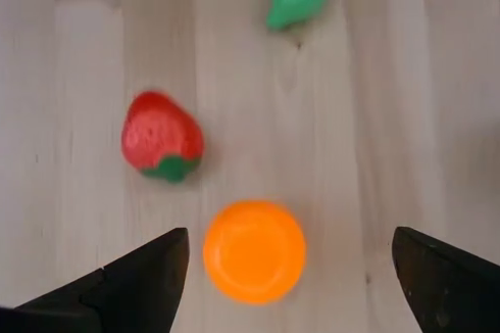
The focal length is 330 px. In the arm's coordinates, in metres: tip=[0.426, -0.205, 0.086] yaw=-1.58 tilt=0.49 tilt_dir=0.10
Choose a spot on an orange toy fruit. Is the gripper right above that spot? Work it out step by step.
Orange toy fruit: pixel (254, 251)
Spot straight below the gripper: (280, 241)
Gap right in the picture ≈ -0.012 m
Gap up in the picture ≈ -0.004 m
Picture right, in the arm's axes = (cos(yaw), sin(yaw)) = (cos(-1.58), sin(-1.58)) = (-0.009, -1.000)
Picture up, in the arm's axes = (-sin(yaw), cos(yaw)) = (1.000, -0.009)
Move = gap right × picture right + gap up × picture up = -0.012 × (-0.009, -1.000) + (-0.004) × (1.000, -0.009) = (-0.004, 0.012) m
Target = tip + move = (0.426, -0.205) + (-0.004, 0.012) = (0.422, -0.193) m
Length of the move = √((-0.004)² + 0.012²) = 0.013 m
Lined up (within 0.02 m)? 0.013 < 0.02, so yes
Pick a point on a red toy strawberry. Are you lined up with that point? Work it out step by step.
Red toy strawberry: pixel (160, 137)
Spot straight below the gripper: (280, 241)
Gap right in the picture ≈ -0.057 m
Gap up in the picture ≈ 0.050 m
Picture right, in the arm's axes = (cos(yaw), sin(yaw)) = (cos(-1.58), sin(-1.58)) = (-0.009, -1.000)
Picture up, in the arm's axes = (-sin(yaw), cos(yaw)) = (1.000, -0.009)
Move = gap right × picture right + gap up × picture up = -0.057 × (-0.009, -1.000) + 0.050 × (1.000, -0.009) = (0.051, 0.057) m
Target = tip + move = (0.426, -0.205) + (0.051, 0.057) = (0.477, -0.148) m
Length of the move = √(0.051² + 0.057²) = 0.076 m
Lined up (within 0.02 m)? 0.076 ≥ 0.02, so no
